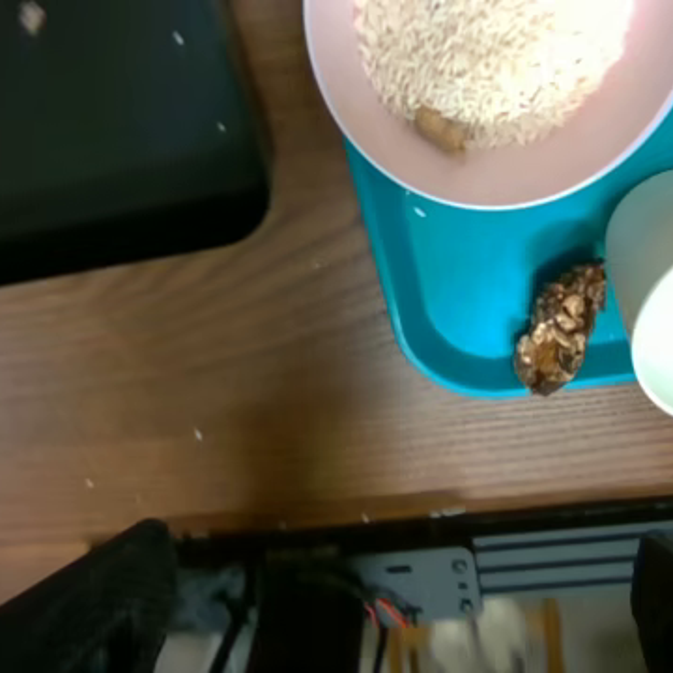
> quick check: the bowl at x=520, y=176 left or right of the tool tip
Measured against the claw, the bowl at x=520, y=176 lies right.
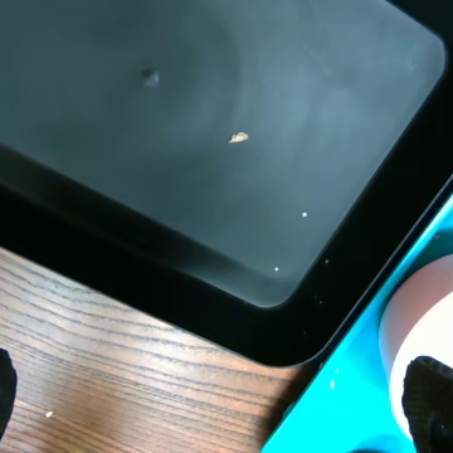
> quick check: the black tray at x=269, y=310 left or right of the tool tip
Measured against the claw, the black tray at x=269, y=310 lies right.
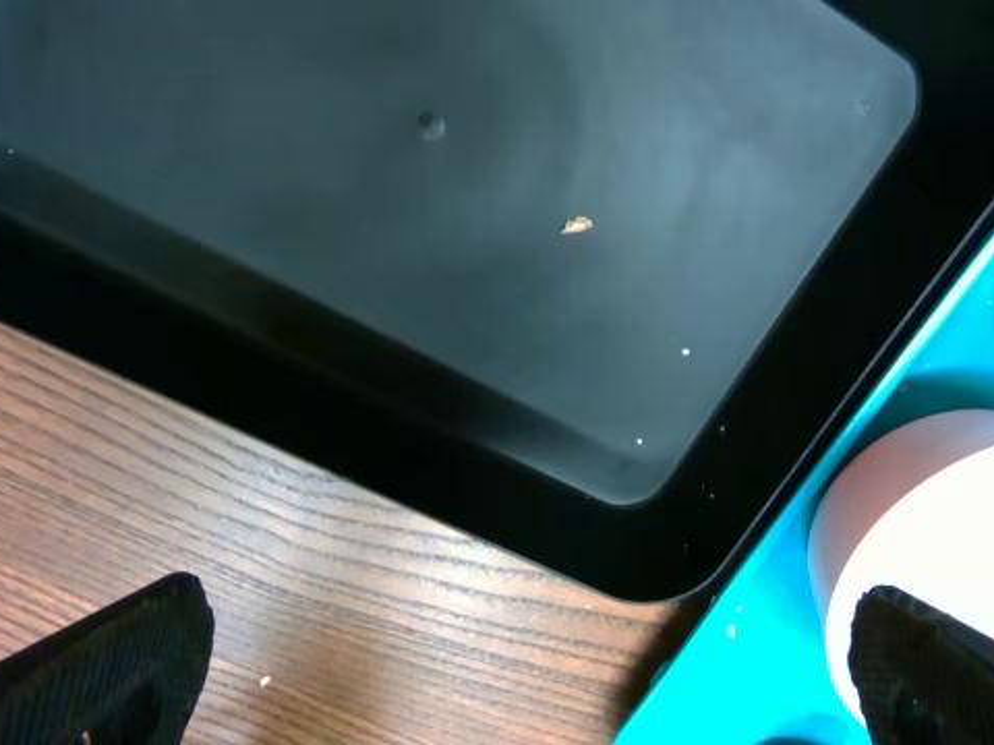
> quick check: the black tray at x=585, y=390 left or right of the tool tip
Measured against the claw, the black tray at x=585, y=390 lies right.
